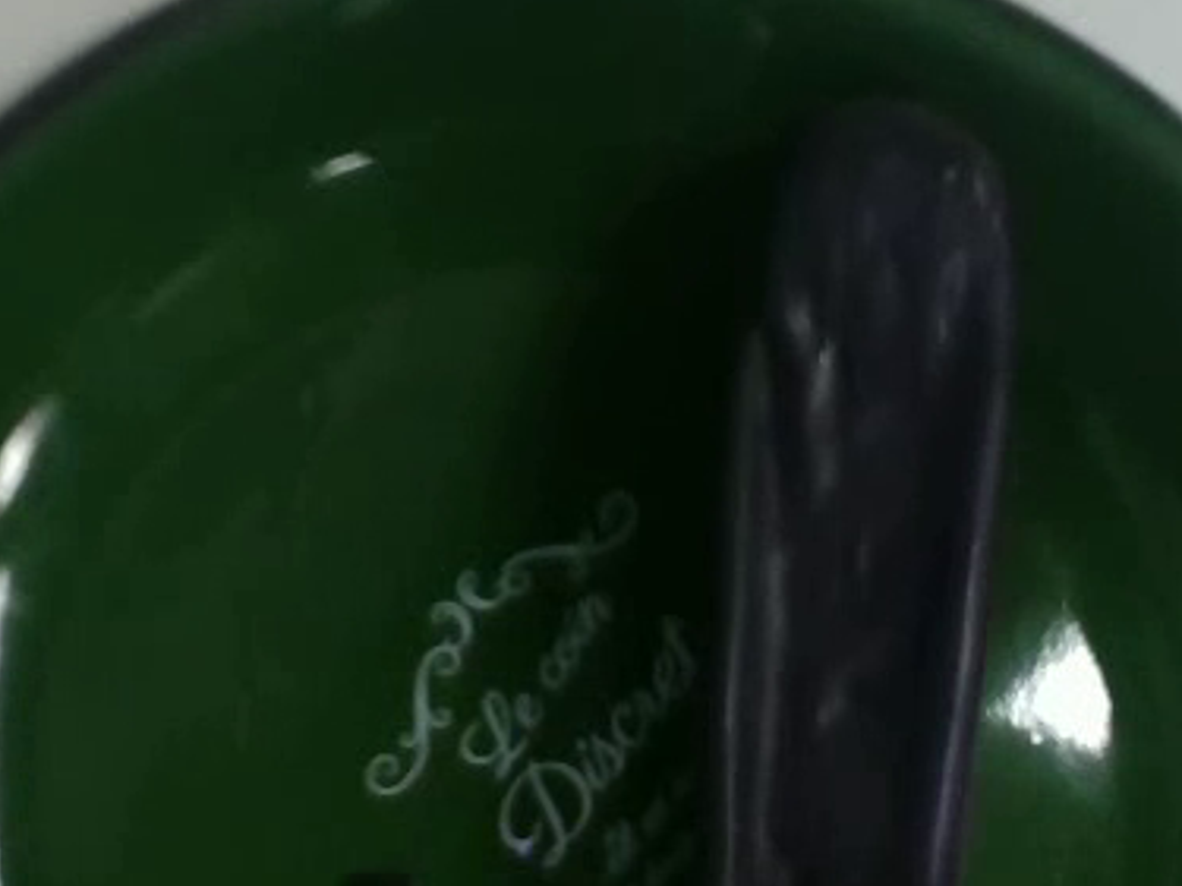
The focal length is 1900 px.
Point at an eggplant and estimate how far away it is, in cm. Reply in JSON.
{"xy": [862, 670], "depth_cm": 22.8}
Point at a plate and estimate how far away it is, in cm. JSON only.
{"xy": [156, 635], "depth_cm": 25.5}
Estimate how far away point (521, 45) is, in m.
0.259
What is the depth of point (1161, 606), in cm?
26.3
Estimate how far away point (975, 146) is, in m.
0.246
